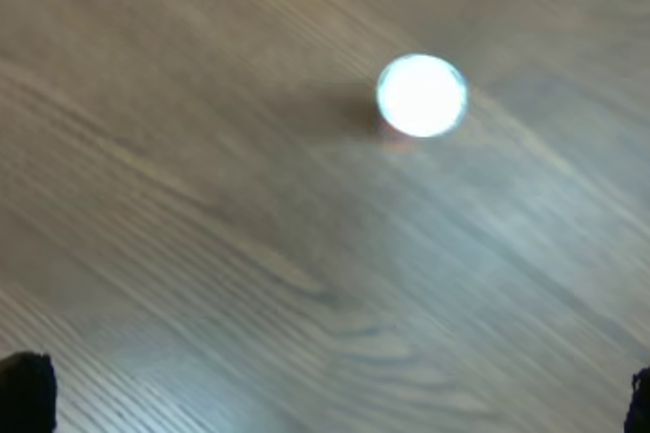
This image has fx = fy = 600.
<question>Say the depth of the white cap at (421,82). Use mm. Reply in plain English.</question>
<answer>The white cap at (421,82) is at a depth of 256 mm.</answer>
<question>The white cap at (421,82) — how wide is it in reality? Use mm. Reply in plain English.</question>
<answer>The white cap at (421,82) has a width of 38 mm.</answer>
